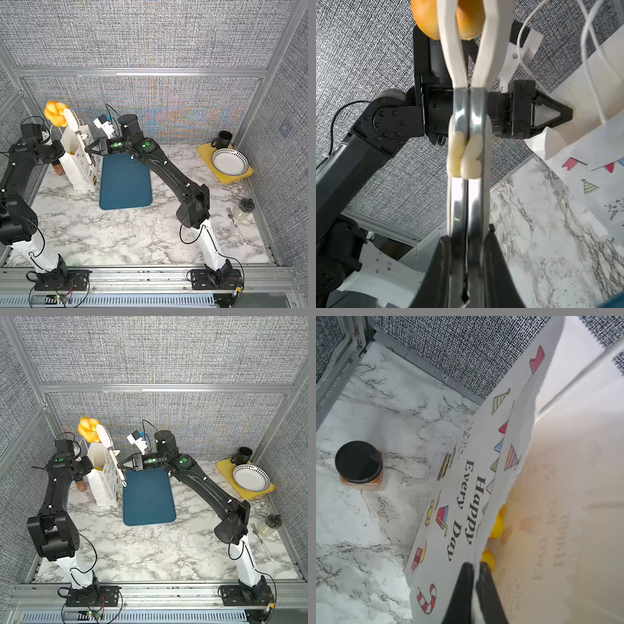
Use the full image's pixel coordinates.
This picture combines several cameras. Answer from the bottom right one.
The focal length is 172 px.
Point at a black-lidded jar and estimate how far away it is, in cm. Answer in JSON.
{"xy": [358, 461], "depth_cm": 18.5}
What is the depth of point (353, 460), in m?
0.183
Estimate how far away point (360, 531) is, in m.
0.261
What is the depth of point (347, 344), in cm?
33.7
